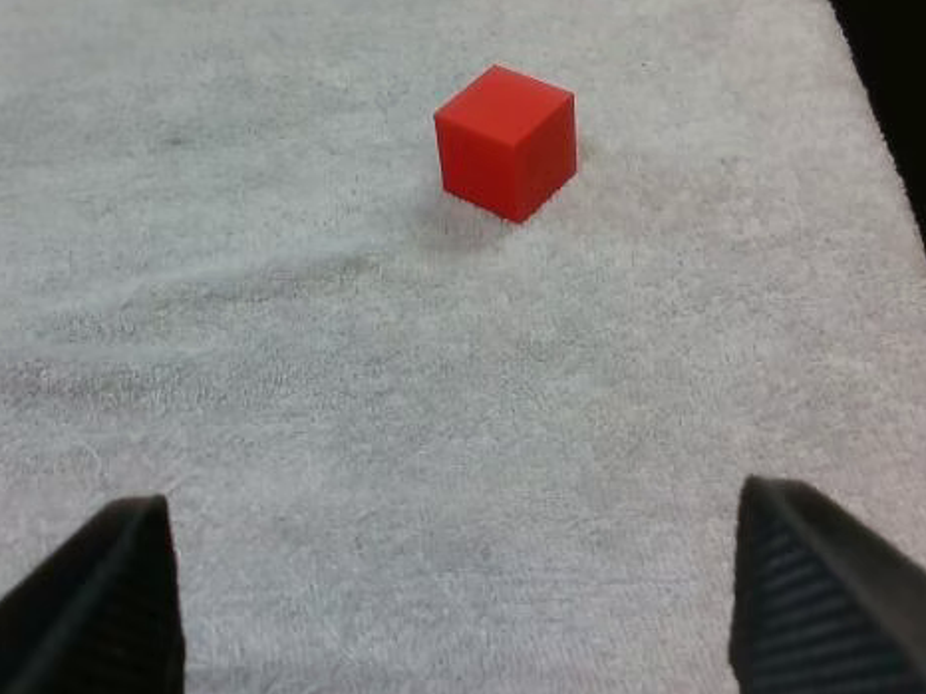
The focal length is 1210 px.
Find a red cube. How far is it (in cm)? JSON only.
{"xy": [505, 134], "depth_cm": 45.2}
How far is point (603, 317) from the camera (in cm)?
43.4
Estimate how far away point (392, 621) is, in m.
0.359
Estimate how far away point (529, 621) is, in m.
0.353
